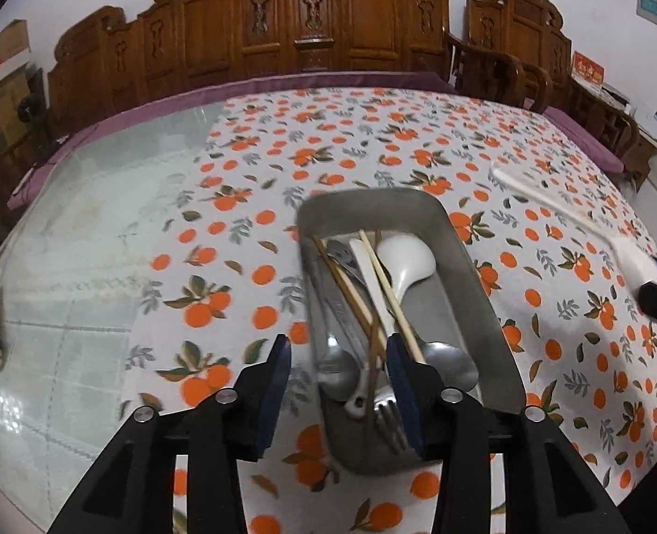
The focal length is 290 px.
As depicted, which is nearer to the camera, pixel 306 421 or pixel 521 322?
pixel 306 421

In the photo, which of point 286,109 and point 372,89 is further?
point 372,89

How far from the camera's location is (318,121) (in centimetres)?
43.8

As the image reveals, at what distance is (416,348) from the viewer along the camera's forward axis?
0.184m

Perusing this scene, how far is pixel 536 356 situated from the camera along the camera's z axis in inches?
7.62

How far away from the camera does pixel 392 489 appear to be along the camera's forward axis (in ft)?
0.474

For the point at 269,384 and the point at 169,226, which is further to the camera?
the point at 169,226

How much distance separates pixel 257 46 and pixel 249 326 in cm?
121.6

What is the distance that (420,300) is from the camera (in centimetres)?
23.0

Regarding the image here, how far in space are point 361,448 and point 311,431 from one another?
0.037m

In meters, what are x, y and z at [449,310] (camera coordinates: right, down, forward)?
(0.102, 0.036, 0.225)

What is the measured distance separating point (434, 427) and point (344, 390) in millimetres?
119

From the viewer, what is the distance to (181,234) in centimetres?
28.7

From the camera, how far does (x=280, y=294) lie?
240 mm

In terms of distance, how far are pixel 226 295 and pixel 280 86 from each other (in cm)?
94.3

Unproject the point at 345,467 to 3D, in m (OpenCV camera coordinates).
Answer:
(0.010, 0.130, 0.153)

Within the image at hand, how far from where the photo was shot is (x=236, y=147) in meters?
0.394

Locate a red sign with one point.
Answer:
(587, 68)
